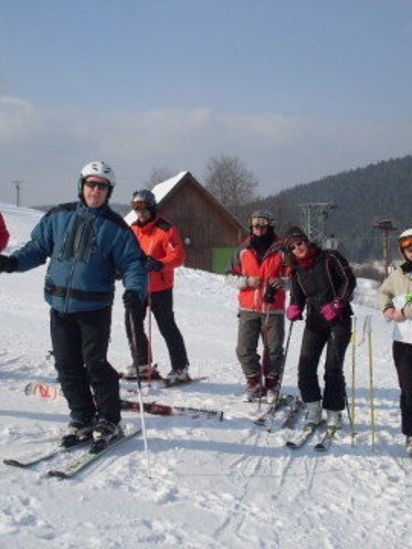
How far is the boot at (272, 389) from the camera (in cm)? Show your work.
Endpoints: (272, 375), (271, 403)
Physical size: about 25.4 cm
Size in pixels = sqrt((272 - 271)^2 + (403 - 375)^2) = 28 px
Focal length: about 800 px
Distance from the camera = focal length * physical size / size in pixels = 800 * 25.4 / 28 = 725.7 cm
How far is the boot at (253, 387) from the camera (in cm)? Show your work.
Endpoints: (253, 376), (253, 402)
Physical size: about 23.3 cm
Size in pixels = 402 - 376 = 26 px
Distance from the camera = focal length * physical size / size in pixels = 800 * 23.3 / 26 = 716.9 cm
